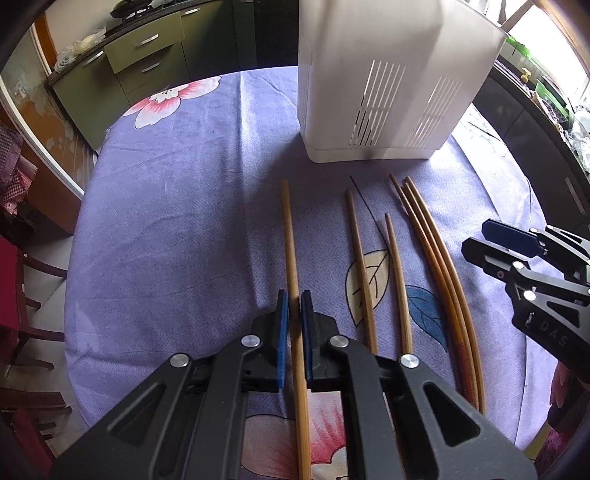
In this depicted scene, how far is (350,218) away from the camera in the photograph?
6.29 inches

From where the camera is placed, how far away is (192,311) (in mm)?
133

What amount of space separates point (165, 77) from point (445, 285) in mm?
1785

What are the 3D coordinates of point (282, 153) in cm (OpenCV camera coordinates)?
(-0.9, -7.5, 18.3)

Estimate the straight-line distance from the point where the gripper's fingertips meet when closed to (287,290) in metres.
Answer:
0.012

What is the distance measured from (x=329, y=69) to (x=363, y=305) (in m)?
0.143

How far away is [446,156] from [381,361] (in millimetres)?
231

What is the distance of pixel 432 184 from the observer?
0.179m

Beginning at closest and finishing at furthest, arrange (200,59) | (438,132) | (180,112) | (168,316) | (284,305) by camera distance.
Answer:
(284,305) < (168,316) < (438,132) < (180,112) < (200,59)

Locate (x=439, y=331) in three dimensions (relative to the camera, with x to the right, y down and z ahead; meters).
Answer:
(0.105, 0.064, 0.129)

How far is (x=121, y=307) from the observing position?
129mm

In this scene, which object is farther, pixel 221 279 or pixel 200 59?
pixel 200 59

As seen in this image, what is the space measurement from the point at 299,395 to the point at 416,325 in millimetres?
89

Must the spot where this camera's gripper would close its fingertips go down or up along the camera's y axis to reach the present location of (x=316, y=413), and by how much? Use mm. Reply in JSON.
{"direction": "down", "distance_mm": 70}

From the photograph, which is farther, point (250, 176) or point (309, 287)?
point (250, 176)

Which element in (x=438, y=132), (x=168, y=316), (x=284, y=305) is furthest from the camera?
(x=438, y=132)

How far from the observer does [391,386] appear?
0.064 m

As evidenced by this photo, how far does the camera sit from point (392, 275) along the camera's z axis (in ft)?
0.478

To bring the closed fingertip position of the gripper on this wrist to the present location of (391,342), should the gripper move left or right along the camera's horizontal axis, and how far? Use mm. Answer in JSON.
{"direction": "right", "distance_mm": 65}

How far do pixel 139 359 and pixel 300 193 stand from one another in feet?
0.563

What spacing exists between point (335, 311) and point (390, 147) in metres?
0.140

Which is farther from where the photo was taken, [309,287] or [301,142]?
[301,142]

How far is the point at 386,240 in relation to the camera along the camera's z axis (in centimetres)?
15.5

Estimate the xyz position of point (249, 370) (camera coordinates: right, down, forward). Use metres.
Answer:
(-0.015, 0.045, 0.069)

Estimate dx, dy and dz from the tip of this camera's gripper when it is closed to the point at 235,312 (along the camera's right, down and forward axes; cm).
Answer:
(-3.5, 0.9, 0.3)

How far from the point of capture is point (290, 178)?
0.173 metres

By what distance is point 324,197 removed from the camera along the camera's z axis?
167 mm
